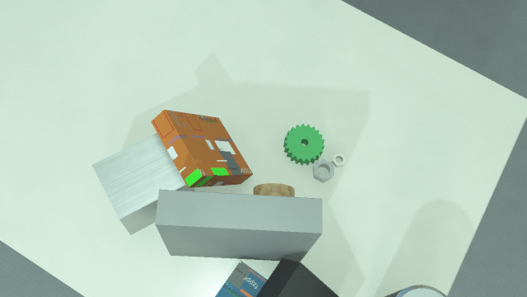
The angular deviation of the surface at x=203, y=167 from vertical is 37°.
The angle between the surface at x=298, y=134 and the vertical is 89°.
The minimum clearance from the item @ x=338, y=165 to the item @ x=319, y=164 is 0.5 cm.
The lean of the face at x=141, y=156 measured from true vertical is 90°.
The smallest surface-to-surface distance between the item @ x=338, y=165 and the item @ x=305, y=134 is 1.6 cm.
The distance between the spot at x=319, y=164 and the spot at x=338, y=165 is 2.7 cm.
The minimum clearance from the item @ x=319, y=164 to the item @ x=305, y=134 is 0.4 cm.
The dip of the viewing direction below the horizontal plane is 68°.
